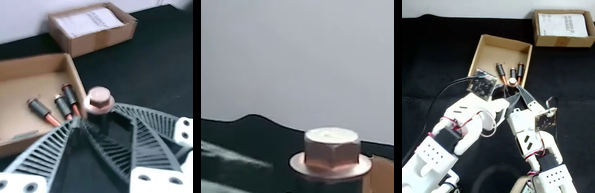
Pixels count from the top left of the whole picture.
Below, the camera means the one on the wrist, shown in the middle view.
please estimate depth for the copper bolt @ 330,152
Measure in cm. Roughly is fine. It's about 11 cm away.
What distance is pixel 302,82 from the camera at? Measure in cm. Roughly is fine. It's 51 cm away.
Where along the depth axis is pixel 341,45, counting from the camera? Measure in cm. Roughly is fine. Around 47 cm.
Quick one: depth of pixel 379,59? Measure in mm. Depth: 459 mm.
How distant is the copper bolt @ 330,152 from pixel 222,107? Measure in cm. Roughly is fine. approx 47 cm
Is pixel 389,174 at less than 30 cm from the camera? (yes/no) No
